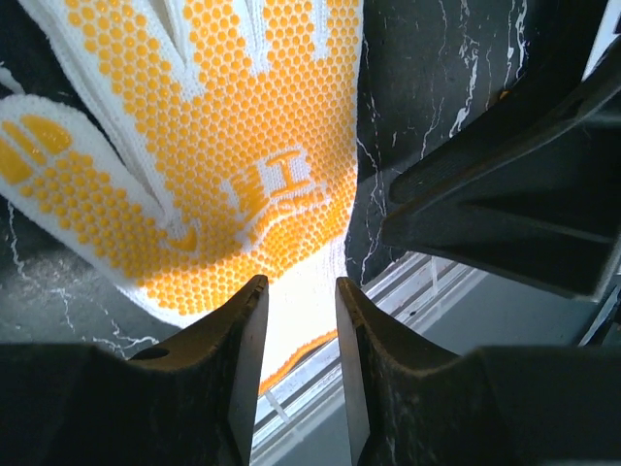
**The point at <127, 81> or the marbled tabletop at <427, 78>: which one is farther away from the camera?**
Seen from the camera, of the point at <127, 81> and the marbled tabletop at <427, 78> the further one is the marbled tabletop at <427, 78>.

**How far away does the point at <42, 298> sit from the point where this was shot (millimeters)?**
The depth of the point at <42, 298> is 143 mm.

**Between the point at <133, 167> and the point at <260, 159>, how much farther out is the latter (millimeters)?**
The point at <260, 159> is farther from the camera than the point at <133, 167> by 29 mm.

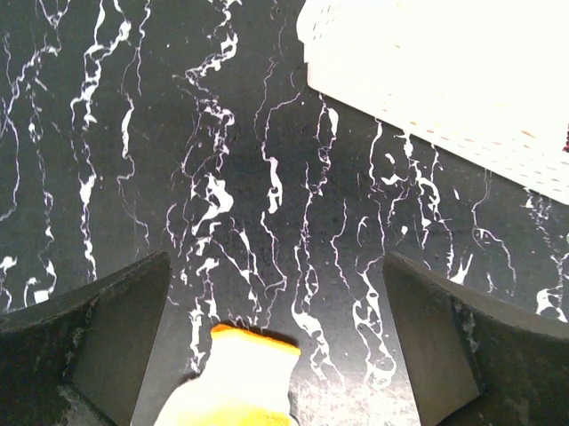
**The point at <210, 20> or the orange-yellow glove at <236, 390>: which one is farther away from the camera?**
Seen from the camera, of the point at <210, 20> and the orange-yellow glove at <236, 390> the further one is the point at <210, 20>.

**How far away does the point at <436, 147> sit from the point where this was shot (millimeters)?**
The depth of the point at <436, 147> is 326 mm.

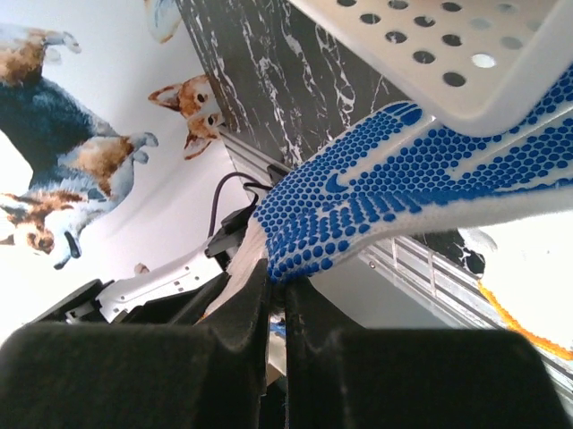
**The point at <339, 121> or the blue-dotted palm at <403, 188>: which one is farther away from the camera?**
Seen from the camera, of the point at <339, 121> and the blue-dotted palm at <403, 188> the further one is the point at <339, 121>.

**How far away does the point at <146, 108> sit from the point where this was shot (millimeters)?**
The depth of the point at <146, 108> is 637 mm.

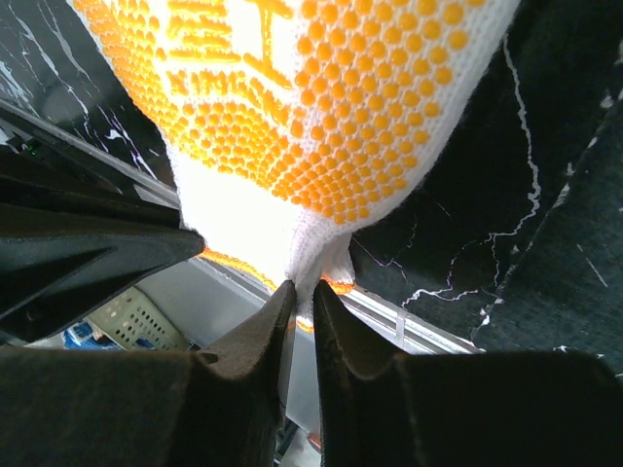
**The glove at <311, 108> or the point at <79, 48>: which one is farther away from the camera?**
Seen from the camera, of the glove at <311, 108> and the point at <79, 48> the further one is the point at <79, 48>.

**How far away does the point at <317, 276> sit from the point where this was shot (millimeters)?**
The depth of the point at <317, 276> is 141 mm.

